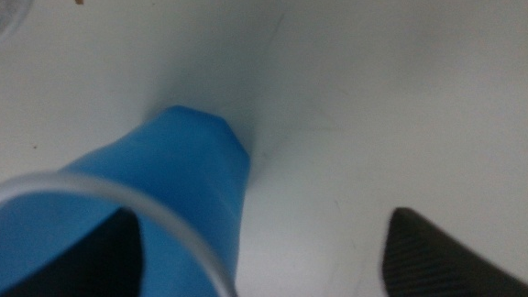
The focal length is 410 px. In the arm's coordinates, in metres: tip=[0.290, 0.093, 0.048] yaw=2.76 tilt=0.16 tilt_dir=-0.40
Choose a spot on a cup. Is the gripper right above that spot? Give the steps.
Cup: pixel (167, 205)
Spot straight below the gripper: (272, 181)
Gap right in the image ~ -0.026 m
Gap up in the image ~ 0.011 m (measured parallel to the ground, though from here the point appears below the landing spot)
Image right, in the arm's axes = (cos(yaw), sin(yaw)) = (cos(2.76), sin(2.76)) = (-0.928, 0.372)
Image up, in the arm's axes = (-sin(yaw), cos(yaw)) = (-0.372, -0.928)
Move = gap right * image right + gap up * image up = -0.026 * (-0.928, 0.372) + 0.011 * (-0.372, -0.928) = (0.020, -0.020) m
New position = tip + move = (0.290, 0.093) + (0.020, -0.020) = (0.310, 0.073) m
Length of the move = sqrt(0.020**2 + (-0.020)**2) = 0.028 m
Lined up (within 0.02 m)? 0.028 >= 0.02, so no
